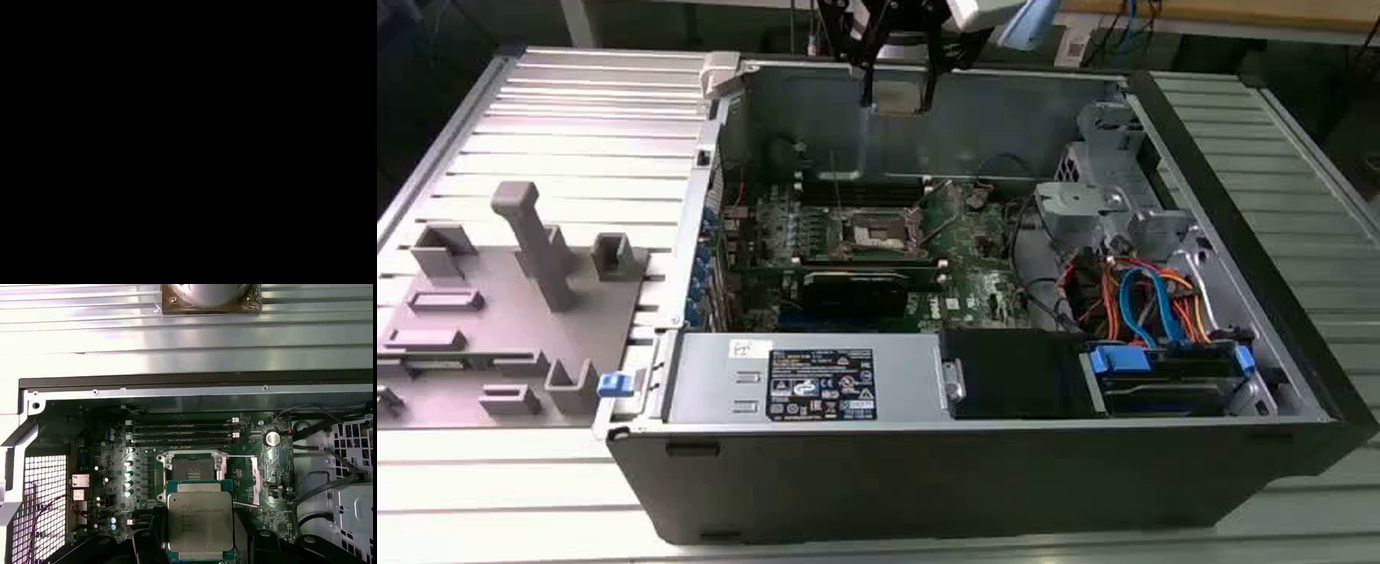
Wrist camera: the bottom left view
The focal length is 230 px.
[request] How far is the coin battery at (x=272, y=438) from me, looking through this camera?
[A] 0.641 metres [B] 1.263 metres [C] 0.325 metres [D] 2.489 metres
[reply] [C] 0.325 metres
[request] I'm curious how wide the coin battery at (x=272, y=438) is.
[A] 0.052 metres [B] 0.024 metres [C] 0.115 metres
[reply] [B] 0.024 metres
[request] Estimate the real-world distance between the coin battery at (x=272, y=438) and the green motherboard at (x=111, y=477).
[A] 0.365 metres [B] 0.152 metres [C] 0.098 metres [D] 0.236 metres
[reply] [D] 0.236 metres
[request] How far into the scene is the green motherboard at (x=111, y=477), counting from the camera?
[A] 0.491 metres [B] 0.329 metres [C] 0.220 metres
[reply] [B] 0.329 metres
